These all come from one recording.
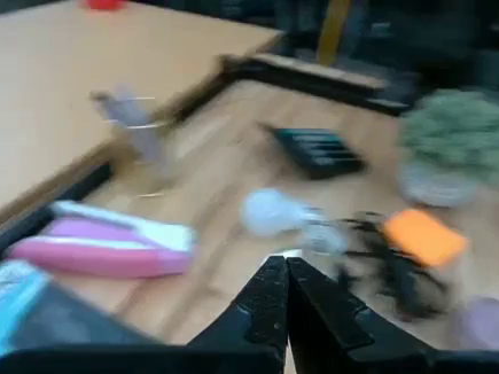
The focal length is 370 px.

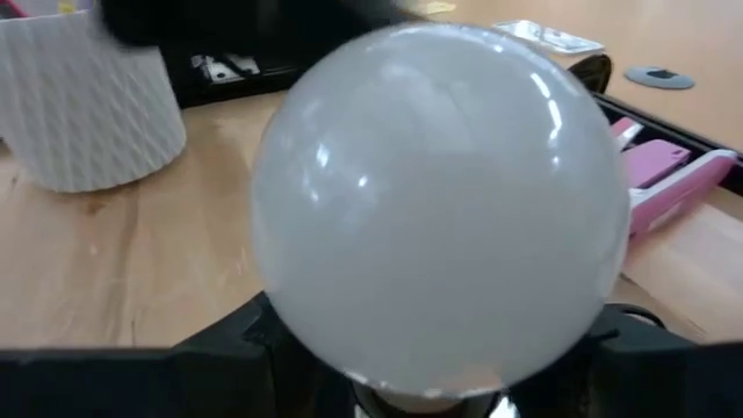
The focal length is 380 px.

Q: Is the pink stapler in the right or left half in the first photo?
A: left
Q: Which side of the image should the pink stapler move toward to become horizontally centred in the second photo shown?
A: left
